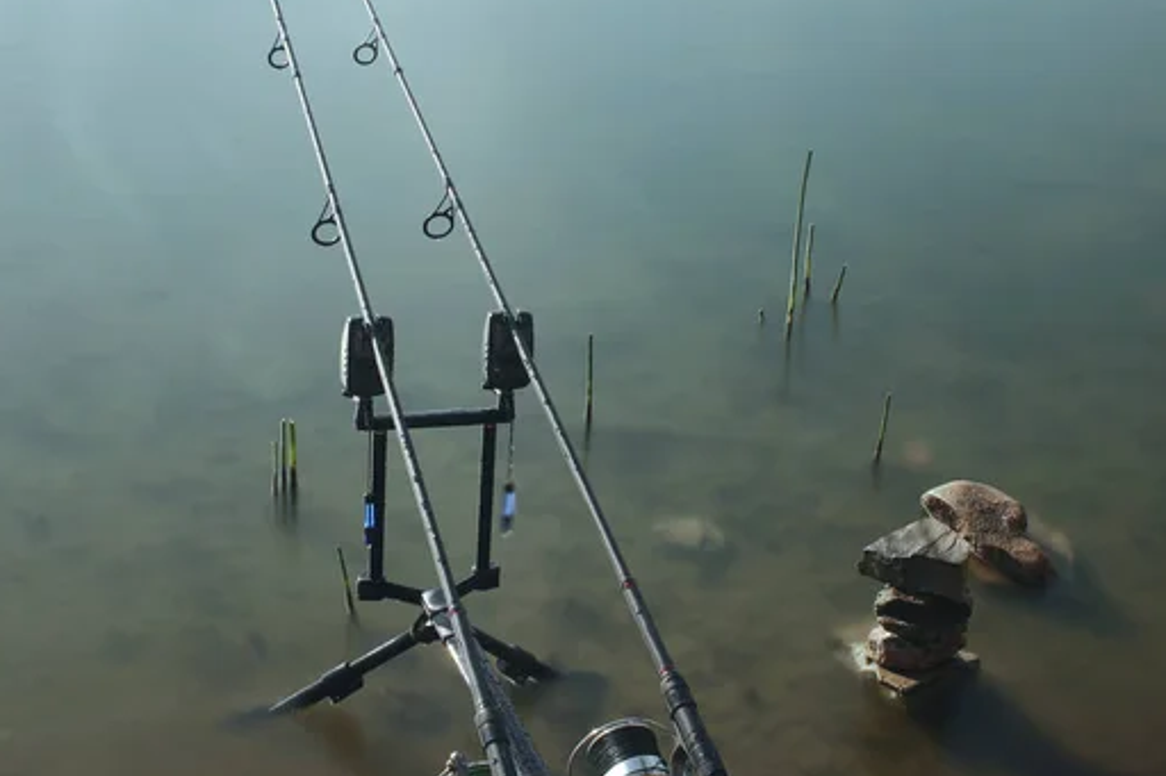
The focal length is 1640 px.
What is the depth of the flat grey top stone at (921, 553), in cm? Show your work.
Edges: (859, 560), (969, 560)
Real span ≈ 34.8 cm
Apparent span = 969 - 859 = 110 px
Distance from the camera = focal length × real span / apparent span = 1640 × 34.8 / 110 = 518.8 cm
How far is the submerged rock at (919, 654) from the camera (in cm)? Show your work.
Edges: (866, 641), (961, 648)
Real span ≈ 31.5 cm
Apparent span = √((961 - 866)² + (648 - 641)²) = 95 px
Distance from the camera = focal length × real span / apparent span = 1640 × 31.5 / 95 = 543.8 cm
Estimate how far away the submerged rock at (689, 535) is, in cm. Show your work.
Edges: (655, 533), (723, 533)
Real span ≈ 26.2 cm
Apparent span = 723 - 655 = 68 px
Distance from the camera = focal length × real span / apparent span = 1640 × 26.2 / 68 = 631.9 cm
